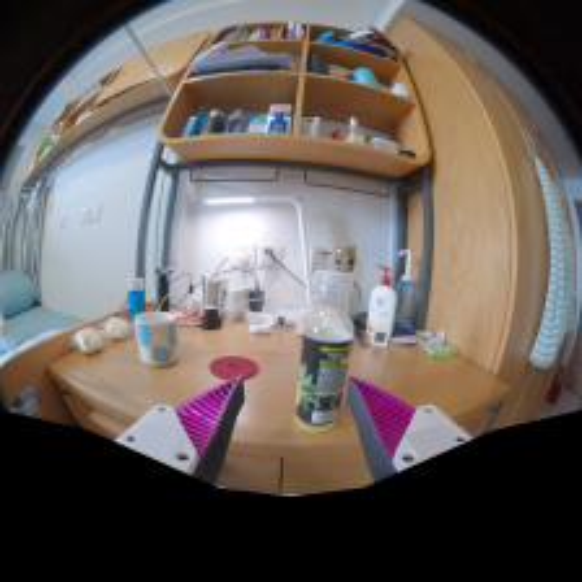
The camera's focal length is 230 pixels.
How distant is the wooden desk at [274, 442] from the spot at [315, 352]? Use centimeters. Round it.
I get 11 cm.

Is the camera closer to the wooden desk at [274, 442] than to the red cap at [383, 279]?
Yes.

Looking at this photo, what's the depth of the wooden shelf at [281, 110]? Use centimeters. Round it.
Its depth is about 50 cm.

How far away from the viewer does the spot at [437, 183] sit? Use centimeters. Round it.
53 cm from the camera.

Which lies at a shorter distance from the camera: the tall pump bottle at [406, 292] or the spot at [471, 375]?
The nearer one is the spot at [471, 375].

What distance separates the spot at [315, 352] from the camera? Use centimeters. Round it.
21 cm.

